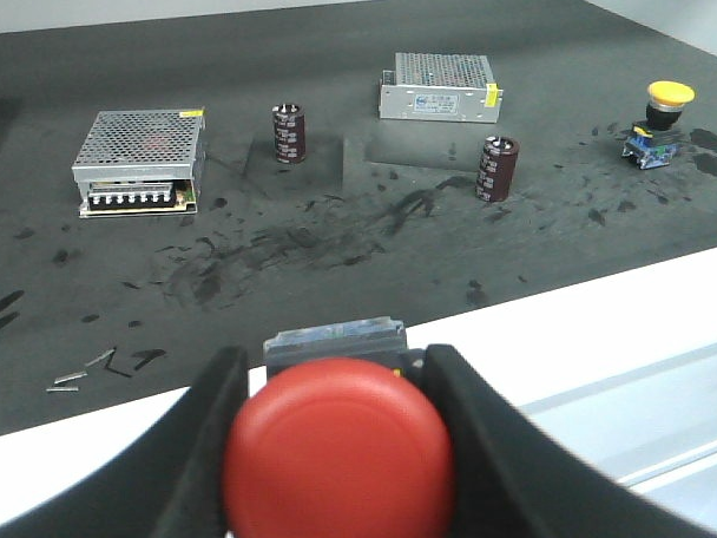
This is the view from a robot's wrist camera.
Pixel [294, 325] or pixel [513, 144]: which one is farther away from the camera?
Pixel [513, 144].
between pixel [127, 15] and pixel [229, 524] which is further from camera
Pixel [127, 15].
How far is it from pixel [294, 325] over to pixel [513, 144]? A rough figure will do. Spell it out.
Two hundred fifty-one millimetres.
